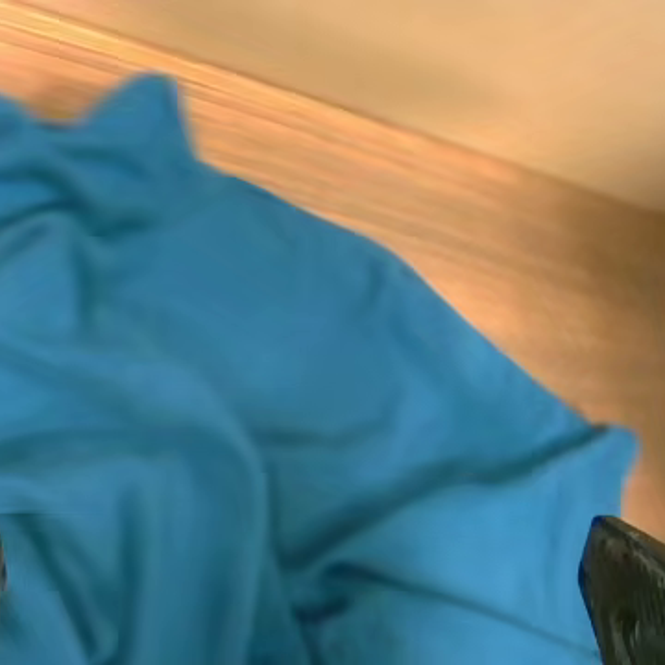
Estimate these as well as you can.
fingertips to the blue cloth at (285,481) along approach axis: 23.5 cm
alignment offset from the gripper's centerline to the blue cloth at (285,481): left: 0.7 cm, then down: 18.3 cm
